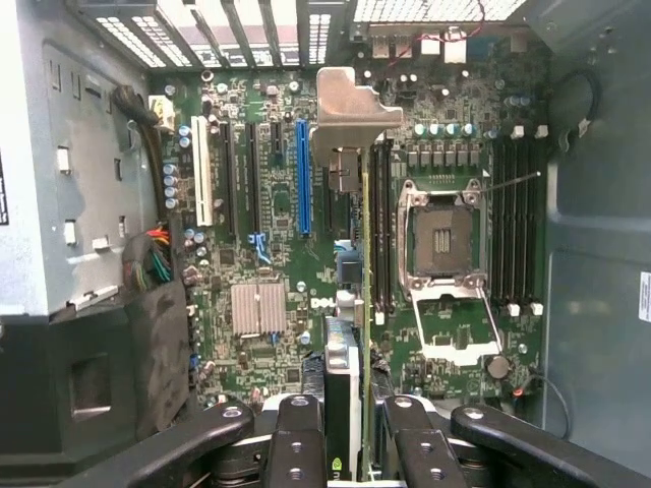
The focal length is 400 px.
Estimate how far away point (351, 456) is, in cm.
12.3
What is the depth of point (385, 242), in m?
0.335
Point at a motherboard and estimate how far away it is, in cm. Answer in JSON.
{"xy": [272, 266], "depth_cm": 33.7}
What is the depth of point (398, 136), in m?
0.329
